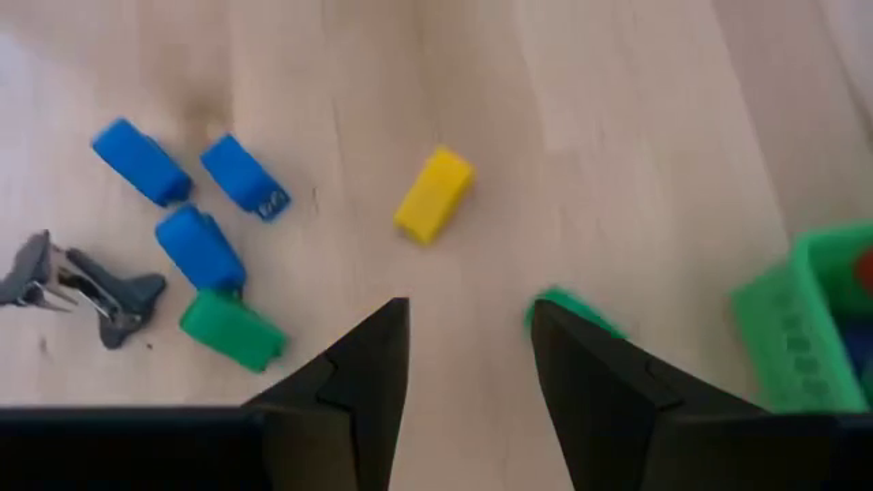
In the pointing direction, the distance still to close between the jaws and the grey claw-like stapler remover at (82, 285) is 0.07 metres.
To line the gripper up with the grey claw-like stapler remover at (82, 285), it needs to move 0.16 metres to the left.
